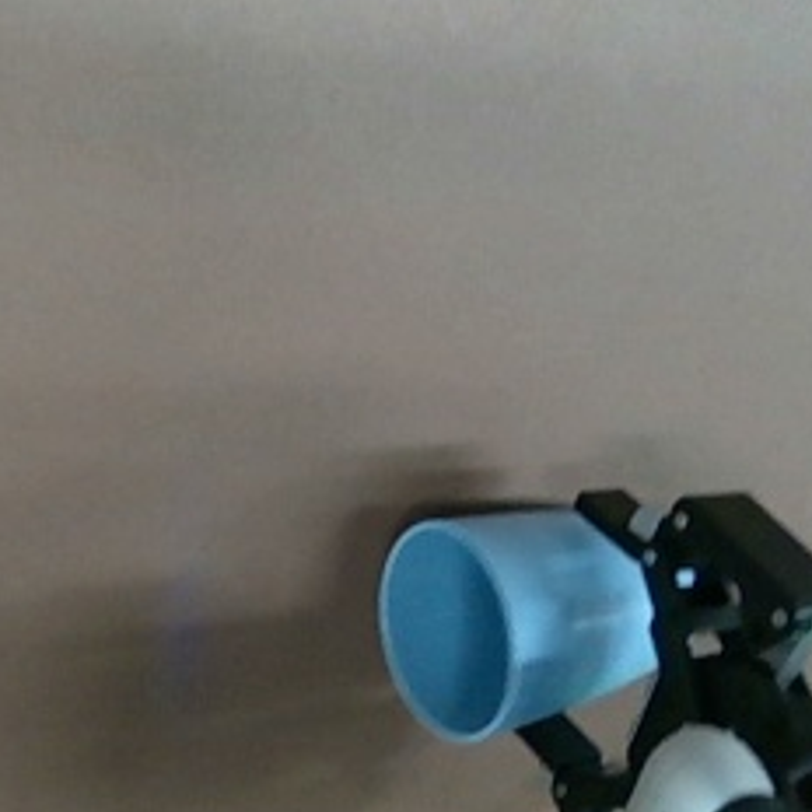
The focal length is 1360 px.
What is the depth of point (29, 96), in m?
0.399
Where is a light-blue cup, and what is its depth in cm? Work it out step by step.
Location: (512, 614)
Edges: (480, 514), (547, 717)
Apparent size = √((547 - 480)² + (717 - 514)²) = 214 px
True size ≈ 7.0 cm
Depth = focal length × true size / apparent size = 1360 × 7.0 / 214 = 44.5 cm
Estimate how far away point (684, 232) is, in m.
0.508
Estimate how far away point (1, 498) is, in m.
0.441
